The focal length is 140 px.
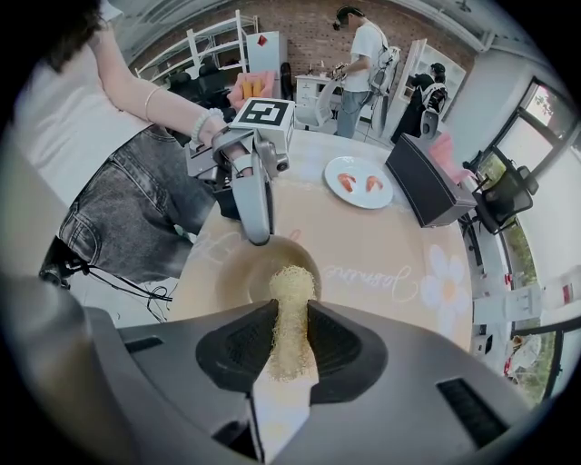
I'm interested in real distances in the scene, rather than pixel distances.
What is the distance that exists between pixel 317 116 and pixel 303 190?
1624mm

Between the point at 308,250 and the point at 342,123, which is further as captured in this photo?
the point at 342,123

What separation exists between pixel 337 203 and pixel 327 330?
22.1 centimetres

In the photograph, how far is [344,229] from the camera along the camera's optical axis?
230 mm

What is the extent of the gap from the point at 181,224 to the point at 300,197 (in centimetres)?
32.8

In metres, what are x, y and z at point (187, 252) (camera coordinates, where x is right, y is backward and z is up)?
(-0.281, -0.311, -0.048)

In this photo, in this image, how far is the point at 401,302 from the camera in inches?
6.90

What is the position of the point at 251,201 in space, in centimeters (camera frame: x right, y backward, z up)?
(-4.7, -14.6, 3.7)

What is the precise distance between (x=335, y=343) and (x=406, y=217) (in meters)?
0.30

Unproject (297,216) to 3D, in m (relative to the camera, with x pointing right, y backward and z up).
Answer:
(0.008, -0.238, 0.031)

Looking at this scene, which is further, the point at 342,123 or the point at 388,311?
the point at 342,123

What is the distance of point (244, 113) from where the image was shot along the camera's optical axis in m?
0.14

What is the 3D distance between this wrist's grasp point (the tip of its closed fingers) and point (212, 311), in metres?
0.14

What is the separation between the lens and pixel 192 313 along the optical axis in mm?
166

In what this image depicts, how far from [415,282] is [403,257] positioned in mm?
51

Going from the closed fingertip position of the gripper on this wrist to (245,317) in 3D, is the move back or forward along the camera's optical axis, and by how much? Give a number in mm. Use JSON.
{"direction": "back", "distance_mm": 33}

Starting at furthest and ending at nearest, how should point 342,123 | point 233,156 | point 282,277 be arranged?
point 342,123 > point 233,156 > point 282,277

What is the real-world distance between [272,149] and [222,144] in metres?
0.06

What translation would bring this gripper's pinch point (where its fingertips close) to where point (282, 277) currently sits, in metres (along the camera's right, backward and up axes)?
(-0.002, -0.012, 0.014)

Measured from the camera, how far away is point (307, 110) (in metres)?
1.22

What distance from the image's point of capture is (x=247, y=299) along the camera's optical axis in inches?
7.07

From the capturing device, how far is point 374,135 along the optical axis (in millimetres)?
1810

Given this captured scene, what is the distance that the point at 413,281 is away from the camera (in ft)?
0.62

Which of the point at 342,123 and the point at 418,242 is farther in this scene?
the point at 342,123

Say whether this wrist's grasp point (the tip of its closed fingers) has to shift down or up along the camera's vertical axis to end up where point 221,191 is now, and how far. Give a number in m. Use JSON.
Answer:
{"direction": "up", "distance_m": 0.116}

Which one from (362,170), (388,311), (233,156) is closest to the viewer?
(233,156)

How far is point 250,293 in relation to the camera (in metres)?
0.18
